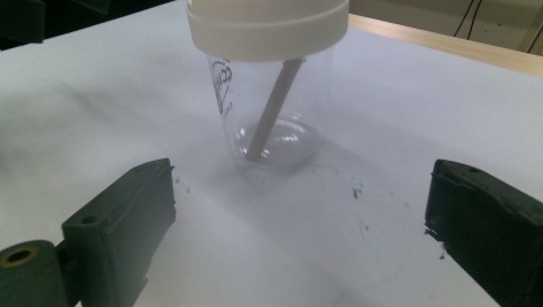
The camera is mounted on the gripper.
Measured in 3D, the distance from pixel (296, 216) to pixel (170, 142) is 11.7 centimetres.
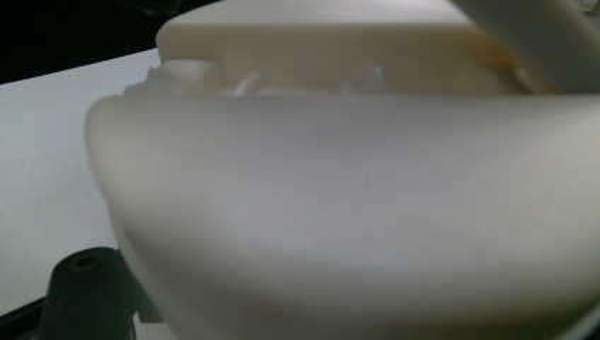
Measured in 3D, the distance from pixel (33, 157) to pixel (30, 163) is 0.7 centimetres.
